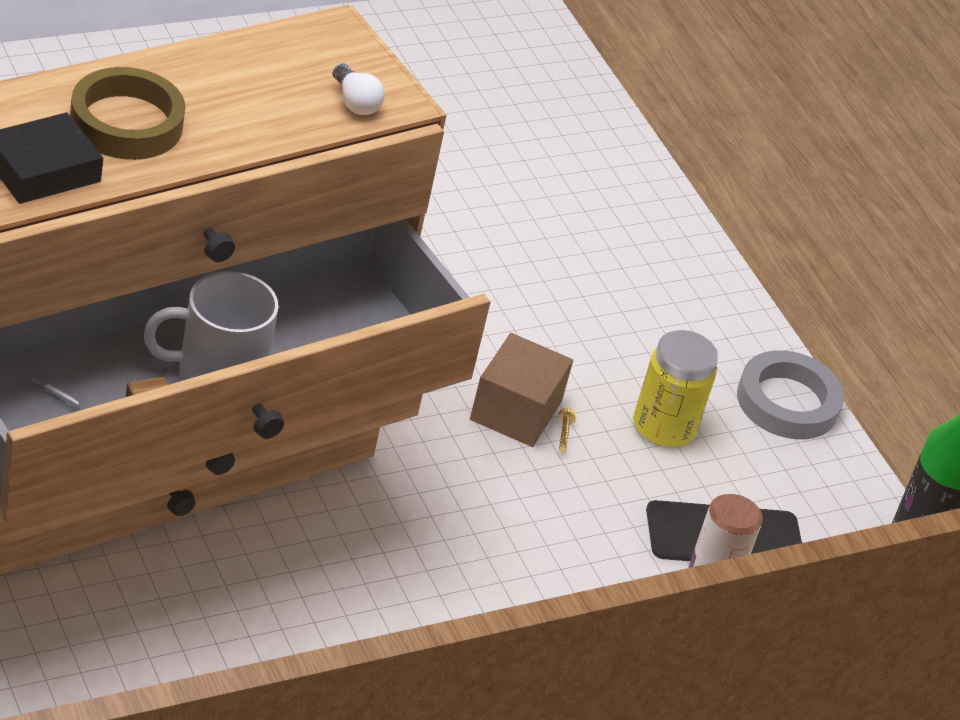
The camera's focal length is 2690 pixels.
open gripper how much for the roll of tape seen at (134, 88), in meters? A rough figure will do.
0.1 metres
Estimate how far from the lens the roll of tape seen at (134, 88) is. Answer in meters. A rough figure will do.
2.4 metres
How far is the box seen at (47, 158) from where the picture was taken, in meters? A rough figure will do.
2.3 metres
